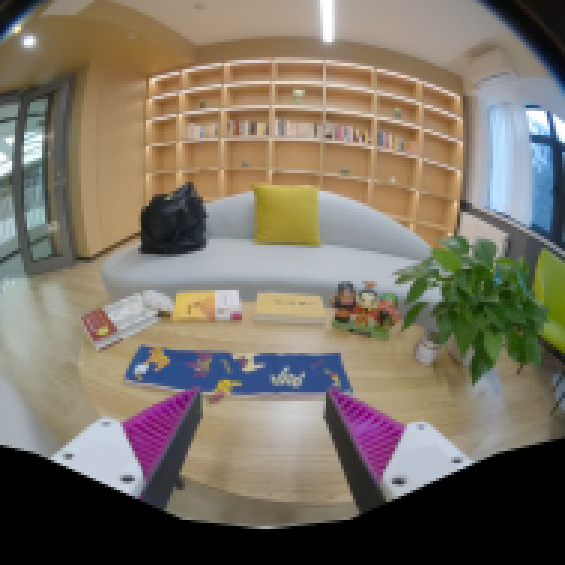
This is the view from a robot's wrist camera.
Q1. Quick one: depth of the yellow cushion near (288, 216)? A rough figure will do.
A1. About 5 feet.

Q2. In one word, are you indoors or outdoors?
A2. Indoors

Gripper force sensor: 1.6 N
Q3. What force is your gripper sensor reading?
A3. It reads 1.6 N.

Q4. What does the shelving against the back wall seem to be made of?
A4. It seems to be made of light-coloured wood.

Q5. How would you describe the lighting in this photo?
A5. The scene is brightly and evenly lit, with ceiling lights on and daylight coming through a window.

